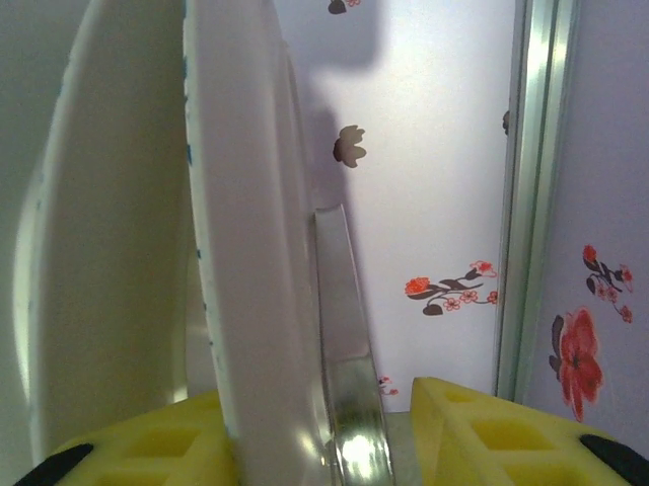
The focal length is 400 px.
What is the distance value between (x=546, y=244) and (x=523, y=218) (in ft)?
0.12

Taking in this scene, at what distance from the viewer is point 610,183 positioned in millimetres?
275

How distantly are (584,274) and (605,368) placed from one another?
75 mm

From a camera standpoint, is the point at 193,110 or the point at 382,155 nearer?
the point at 193,110

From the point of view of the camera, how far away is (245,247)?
6.3cm

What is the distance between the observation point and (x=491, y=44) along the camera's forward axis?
13.13 inches

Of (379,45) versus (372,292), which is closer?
(379,45)

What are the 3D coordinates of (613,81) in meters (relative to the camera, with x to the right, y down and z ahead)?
(0.190, -0.108, 0.259)

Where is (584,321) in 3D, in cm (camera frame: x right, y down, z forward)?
(21.9, 6.6, 33.3)

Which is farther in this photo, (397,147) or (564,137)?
(397,147)

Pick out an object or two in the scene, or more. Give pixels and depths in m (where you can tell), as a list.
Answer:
- speckled plate [243, 223]: 0.063 m
- chrome rack bar [345, 354]

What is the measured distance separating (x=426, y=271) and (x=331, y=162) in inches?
6.67

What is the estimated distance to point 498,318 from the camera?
18.64 inches

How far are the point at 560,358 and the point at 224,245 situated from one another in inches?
16.76

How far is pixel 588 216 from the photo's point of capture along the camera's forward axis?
1.009ft

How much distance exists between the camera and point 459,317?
1.597ft

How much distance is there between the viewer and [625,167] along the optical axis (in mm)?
257

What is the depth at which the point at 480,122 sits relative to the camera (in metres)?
0.37
